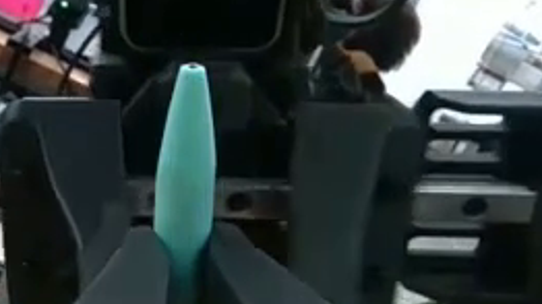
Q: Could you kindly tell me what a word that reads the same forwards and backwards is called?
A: A palindrome
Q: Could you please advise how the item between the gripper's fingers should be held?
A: Gently but firmly, keeping it upright
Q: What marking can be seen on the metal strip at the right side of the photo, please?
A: A dark round hole
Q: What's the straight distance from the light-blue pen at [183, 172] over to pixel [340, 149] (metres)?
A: Approximately 0.077 m
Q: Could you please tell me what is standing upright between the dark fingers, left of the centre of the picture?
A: It is a slim, tapered teal object that looks like a pen.
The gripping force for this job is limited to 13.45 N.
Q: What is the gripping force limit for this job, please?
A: 13.45 N
